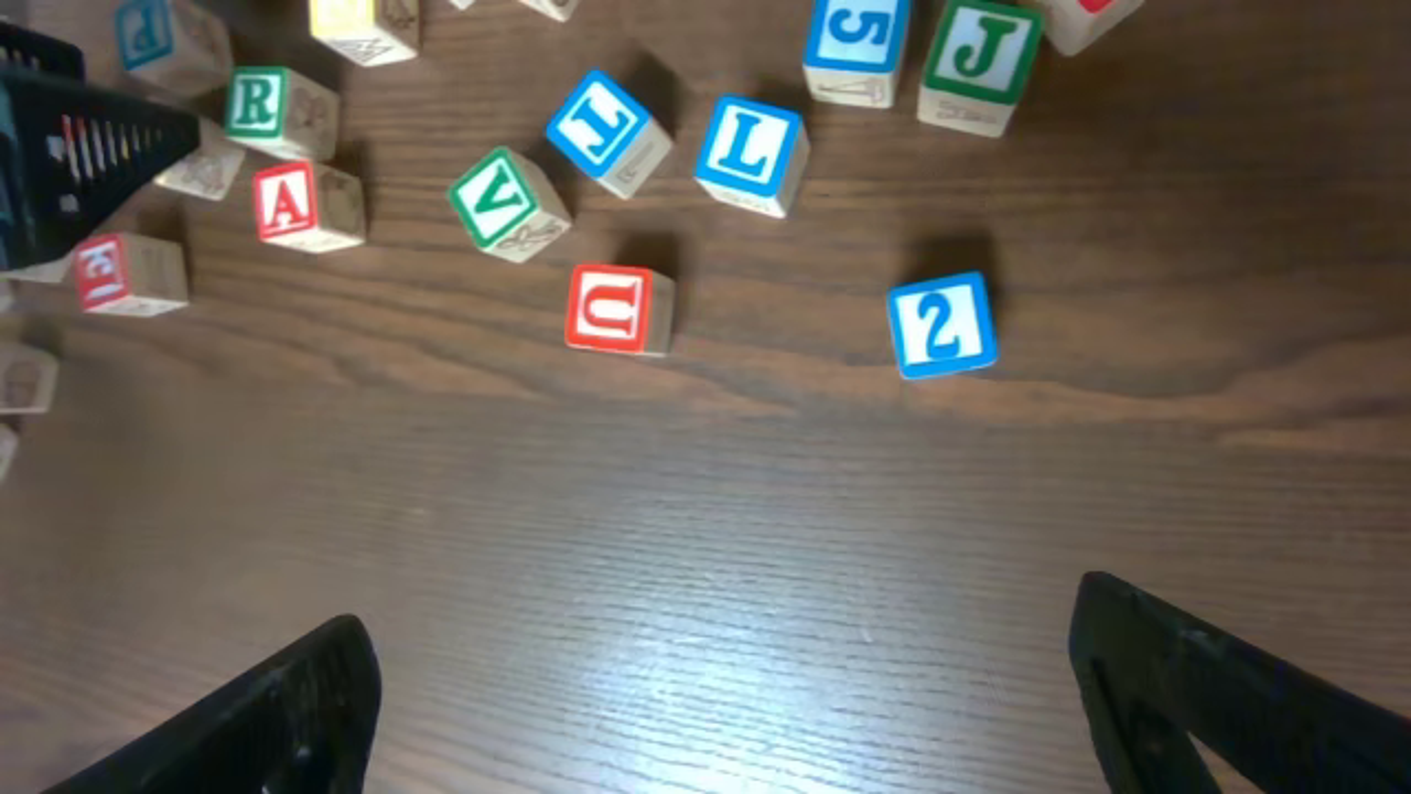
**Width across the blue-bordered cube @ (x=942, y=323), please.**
0.030m.

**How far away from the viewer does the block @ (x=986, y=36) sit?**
0.222m.

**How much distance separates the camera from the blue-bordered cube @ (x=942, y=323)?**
0.227m.

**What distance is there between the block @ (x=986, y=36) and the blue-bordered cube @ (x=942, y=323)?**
0.090m.

